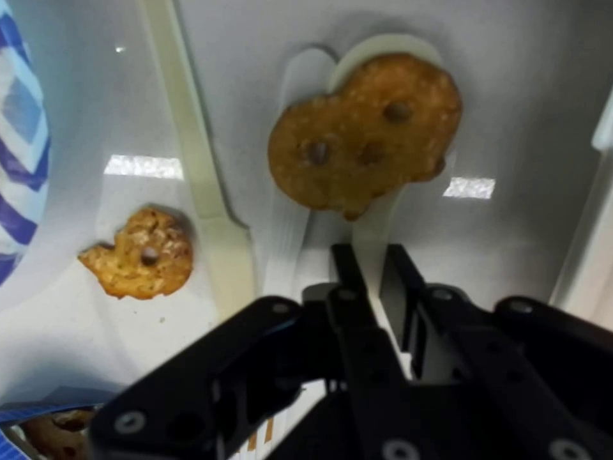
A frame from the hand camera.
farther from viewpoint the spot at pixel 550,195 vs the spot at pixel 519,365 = the spot at pixel 550,195
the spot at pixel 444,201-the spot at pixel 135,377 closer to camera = the spot at pixel 444,201
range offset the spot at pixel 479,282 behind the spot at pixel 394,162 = 36 mm
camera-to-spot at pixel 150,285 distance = 171 mm
